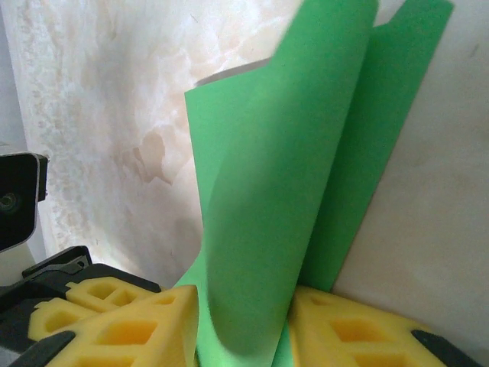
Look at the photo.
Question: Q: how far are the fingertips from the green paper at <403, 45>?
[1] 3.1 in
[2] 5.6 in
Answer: [1] 3.1 in

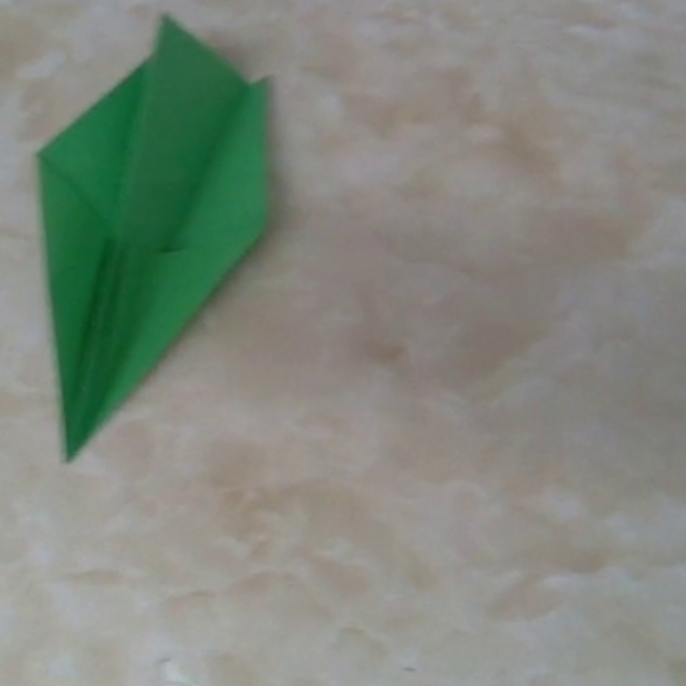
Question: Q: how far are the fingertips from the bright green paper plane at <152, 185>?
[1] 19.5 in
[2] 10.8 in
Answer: [2] 10.8 in

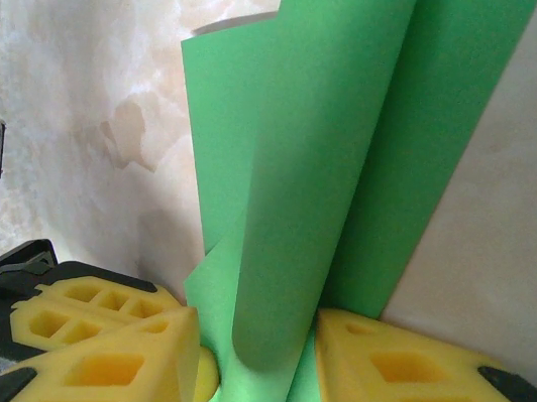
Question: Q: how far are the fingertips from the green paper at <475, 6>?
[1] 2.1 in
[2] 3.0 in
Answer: [2] 3.0 in

